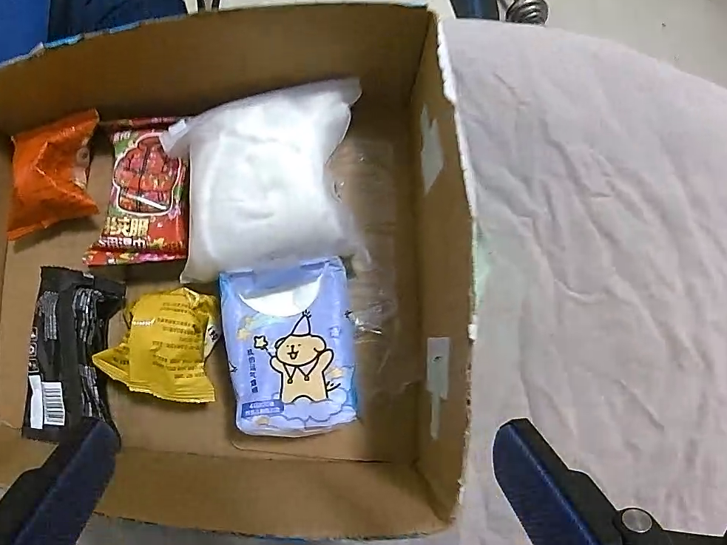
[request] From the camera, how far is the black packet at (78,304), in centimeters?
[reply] 27.9 centimeters
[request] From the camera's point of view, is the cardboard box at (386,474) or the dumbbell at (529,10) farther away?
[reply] the dumbbell
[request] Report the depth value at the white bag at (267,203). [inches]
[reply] 9.3 inches
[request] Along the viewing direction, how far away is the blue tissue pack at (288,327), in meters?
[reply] 0.253 meters
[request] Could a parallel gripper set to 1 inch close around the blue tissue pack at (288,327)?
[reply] no
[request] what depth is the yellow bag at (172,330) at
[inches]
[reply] 9.7 inches
